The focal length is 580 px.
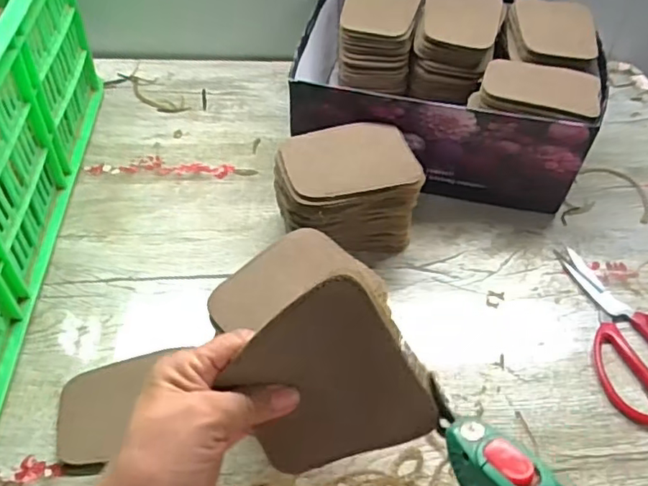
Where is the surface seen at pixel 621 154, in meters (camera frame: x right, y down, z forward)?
(0.371, -0.110, 0.708)

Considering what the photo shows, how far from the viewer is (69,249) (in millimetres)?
583

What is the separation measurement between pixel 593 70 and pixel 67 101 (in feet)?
1.915

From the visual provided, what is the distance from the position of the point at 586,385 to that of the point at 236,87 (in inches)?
22.11

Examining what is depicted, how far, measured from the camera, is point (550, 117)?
1.817 ft

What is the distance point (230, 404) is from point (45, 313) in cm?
30.7

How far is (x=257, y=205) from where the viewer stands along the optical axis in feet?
2.084

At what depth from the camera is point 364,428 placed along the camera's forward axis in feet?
0.984

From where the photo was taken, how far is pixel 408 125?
1.907 feet

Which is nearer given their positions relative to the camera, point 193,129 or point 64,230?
point 64,230

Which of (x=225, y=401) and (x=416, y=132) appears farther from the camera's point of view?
(x=416, y=132)

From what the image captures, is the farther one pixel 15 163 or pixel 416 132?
pixel 416 132

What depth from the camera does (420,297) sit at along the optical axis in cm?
55.6

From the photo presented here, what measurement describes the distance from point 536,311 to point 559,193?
0.463 ft

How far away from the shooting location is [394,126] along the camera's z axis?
22.79 inches

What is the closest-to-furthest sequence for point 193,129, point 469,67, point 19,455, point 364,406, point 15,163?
point 364,406
point 19,455
point 15,163
point 469,67
point 193,129

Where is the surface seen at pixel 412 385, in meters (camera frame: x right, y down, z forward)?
(0.043, 0.070, 0.281)

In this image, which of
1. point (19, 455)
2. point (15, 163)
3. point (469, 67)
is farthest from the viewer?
point (469, 67)

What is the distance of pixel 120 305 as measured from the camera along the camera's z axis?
540mm

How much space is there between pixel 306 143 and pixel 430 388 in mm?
331

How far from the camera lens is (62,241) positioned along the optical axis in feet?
1.923

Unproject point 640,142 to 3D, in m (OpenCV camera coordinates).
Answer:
(0.404, -0.128, 0.726)

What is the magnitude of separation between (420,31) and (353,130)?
0.182 meters
